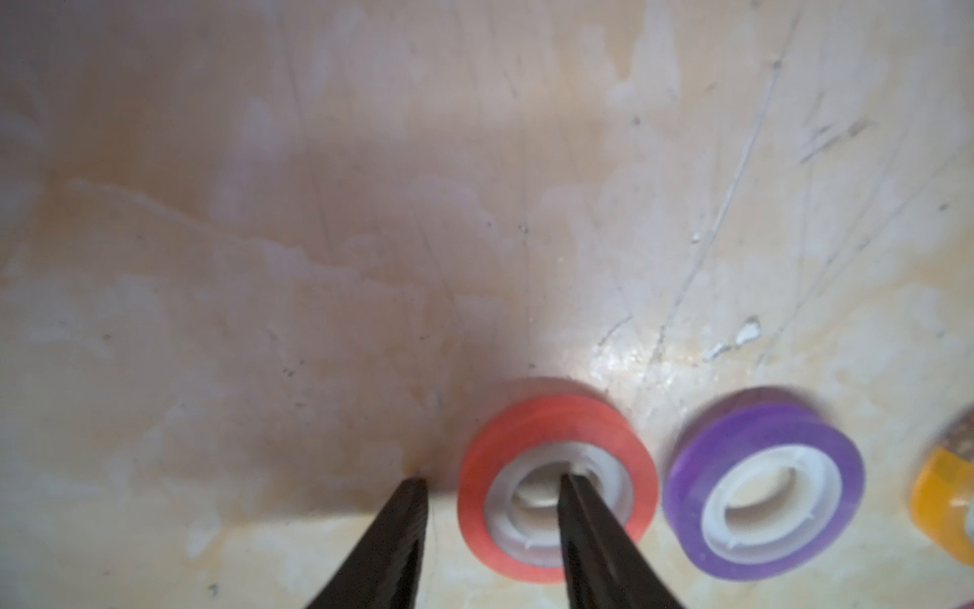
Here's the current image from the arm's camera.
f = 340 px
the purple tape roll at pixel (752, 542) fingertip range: 8.1 centimeters
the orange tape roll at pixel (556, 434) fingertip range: 2.7 centimeters
